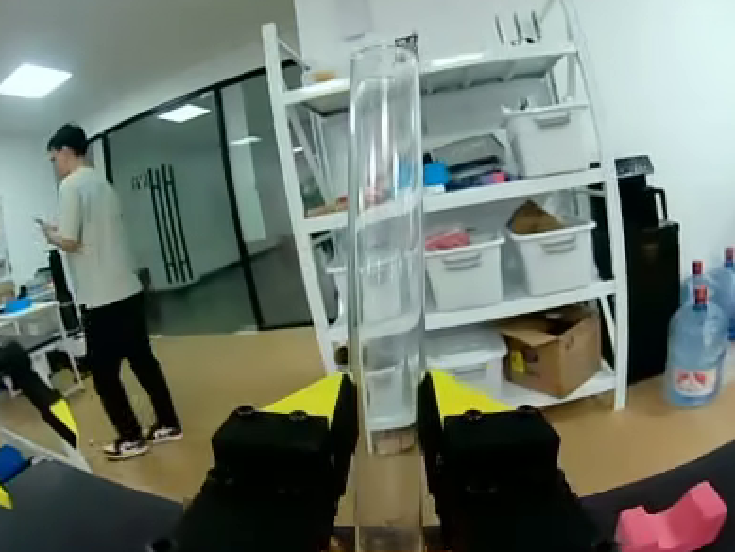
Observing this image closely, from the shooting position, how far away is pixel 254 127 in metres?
3.191

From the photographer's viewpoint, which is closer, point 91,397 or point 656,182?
point 656,182

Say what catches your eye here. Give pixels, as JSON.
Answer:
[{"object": "glass tube", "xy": [384, 225]}]

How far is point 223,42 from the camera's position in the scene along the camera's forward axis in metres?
2.970

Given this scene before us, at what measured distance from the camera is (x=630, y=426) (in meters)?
1.237

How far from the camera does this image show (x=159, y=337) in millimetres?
3837

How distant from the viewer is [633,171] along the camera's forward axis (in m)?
1.441

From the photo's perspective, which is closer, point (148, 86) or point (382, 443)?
point (382, 443)

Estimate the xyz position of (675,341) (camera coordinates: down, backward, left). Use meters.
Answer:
(0.300, -1.224, -1.201)

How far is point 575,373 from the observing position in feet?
4.485

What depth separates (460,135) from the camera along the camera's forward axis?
168.7 centimetres

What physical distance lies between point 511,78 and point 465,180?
607 millimetres

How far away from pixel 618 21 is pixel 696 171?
862 millimetres

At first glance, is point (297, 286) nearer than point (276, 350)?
No

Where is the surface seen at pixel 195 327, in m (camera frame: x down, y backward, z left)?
(0.569, -3.856, 1.778)

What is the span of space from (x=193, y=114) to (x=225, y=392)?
2531 mm

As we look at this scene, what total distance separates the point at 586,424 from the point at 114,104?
4.877m

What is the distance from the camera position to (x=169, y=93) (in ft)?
10.799
